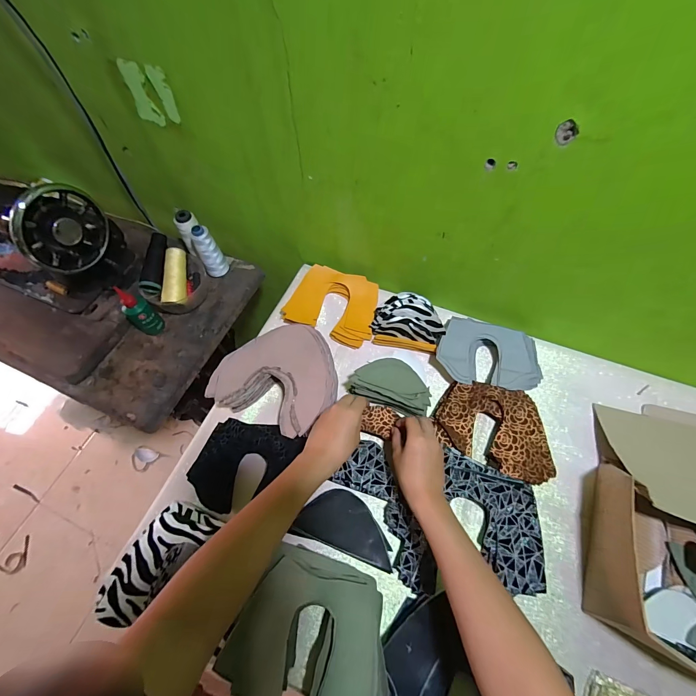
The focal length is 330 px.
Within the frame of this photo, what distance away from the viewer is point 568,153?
0.353 metres

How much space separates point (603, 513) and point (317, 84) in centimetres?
65.5

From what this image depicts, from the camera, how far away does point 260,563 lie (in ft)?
1.085

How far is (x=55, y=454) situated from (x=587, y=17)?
1.734 metres

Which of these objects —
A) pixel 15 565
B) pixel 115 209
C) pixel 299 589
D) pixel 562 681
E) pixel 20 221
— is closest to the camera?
pixel 562 681

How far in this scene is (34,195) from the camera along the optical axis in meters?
0.485

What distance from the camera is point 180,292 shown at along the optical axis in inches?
24.37

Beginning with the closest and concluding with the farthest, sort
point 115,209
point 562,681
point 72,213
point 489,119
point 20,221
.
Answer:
point 562,681 < point 489,119 < point 20,221 < point 72,213 < point 115,209

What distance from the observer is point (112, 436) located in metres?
1.241

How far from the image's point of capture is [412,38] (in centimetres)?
32.6

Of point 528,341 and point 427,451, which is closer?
point 427,451

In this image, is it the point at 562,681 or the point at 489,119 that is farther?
the point at 489,119

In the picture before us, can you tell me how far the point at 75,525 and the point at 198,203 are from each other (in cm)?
116.4

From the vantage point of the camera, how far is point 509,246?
471mm

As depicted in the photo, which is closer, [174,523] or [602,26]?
[602,26]

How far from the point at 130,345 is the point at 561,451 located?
0.779m

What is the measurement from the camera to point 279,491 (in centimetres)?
36.9

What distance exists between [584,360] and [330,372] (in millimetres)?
444

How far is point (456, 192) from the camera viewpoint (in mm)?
444

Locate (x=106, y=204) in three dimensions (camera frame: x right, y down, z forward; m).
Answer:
(-0.631, -0.374, 0.852)

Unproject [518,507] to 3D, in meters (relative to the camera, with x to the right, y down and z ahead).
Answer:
(0.234, 0.219, 0.450)

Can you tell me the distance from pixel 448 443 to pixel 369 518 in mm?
159

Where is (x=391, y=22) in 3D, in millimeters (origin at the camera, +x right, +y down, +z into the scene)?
(43, -322, 322)
